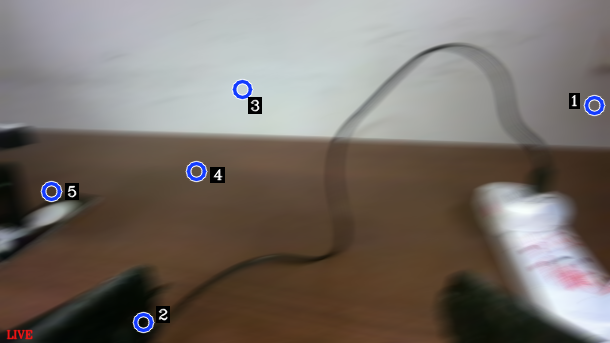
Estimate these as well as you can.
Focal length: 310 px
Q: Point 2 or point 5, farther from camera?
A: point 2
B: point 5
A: B
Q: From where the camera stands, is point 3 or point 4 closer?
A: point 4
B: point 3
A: A
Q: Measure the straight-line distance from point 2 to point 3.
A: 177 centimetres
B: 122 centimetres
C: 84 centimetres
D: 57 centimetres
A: D
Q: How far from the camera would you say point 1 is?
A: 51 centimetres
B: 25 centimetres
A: A
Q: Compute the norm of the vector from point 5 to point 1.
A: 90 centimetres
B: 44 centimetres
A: A
